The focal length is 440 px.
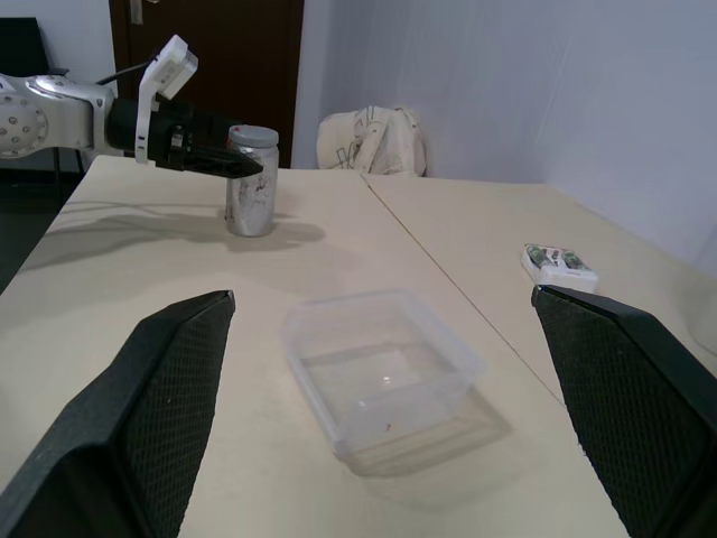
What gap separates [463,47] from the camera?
3.425 ft

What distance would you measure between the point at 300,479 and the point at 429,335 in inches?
5.90

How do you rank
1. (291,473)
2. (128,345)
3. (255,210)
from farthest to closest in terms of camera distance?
(255,210) → (291,473) → (128,345)

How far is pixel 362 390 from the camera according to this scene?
0.970ft

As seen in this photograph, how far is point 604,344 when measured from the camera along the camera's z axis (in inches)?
2.96

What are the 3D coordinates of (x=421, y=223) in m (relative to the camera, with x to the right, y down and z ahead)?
(0.089, -0.058, 0.574)

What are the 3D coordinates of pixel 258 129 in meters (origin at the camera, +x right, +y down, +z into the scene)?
(-0.095, -0.138, 0.439)

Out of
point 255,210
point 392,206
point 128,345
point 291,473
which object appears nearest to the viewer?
point 128,345

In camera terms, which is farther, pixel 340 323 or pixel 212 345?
pixel 340 323

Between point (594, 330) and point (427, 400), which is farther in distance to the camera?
point (427, 400)

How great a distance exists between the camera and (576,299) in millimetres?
86

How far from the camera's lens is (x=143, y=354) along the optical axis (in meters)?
0.066

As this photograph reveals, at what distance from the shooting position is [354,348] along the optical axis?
33.0 cm

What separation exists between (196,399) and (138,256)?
367 millimetres

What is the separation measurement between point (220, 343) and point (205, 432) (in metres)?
0.018

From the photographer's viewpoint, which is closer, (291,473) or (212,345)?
(212,345)

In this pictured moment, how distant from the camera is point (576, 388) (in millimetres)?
84

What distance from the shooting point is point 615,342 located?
0.072 meters

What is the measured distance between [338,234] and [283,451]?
0.973ft

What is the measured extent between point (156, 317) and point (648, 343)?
8.0cm

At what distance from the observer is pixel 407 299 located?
1.151 ft

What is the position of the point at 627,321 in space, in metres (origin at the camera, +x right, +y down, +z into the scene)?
(0.046, 0.009, 0.073)
